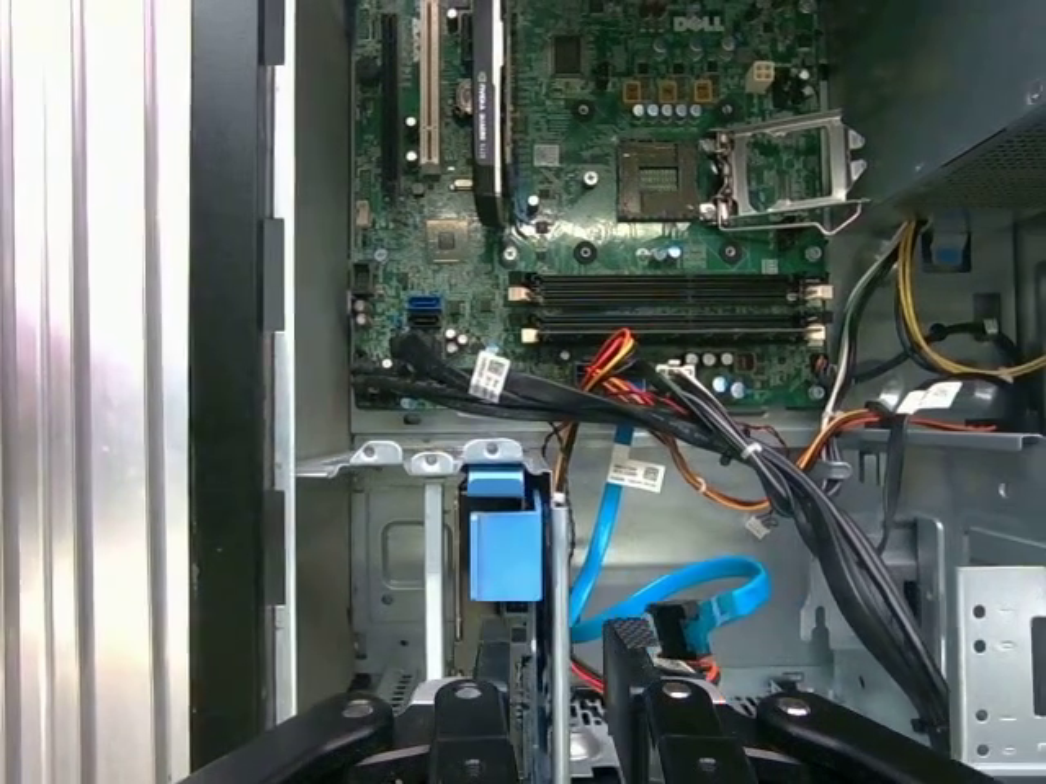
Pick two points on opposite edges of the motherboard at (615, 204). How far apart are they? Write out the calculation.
Actual span: about 22.5 cm
Endpoints: (352, 204), (803, 204)
Span in the image = 803 - 352 = 451 px
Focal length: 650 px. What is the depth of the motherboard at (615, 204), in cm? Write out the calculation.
Depth = focal length * actual span / span in the image = 650 * 22.5 / 451 = 32.4 cm
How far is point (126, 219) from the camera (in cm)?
35.2
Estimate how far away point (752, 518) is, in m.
0.344
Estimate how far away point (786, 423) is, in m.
0.341
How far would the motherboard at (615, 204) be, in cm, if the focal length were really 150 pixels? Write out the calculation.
Depth = focal length * actual span / span in the image = 150 * 22.5 / 451 = 7.5 cm
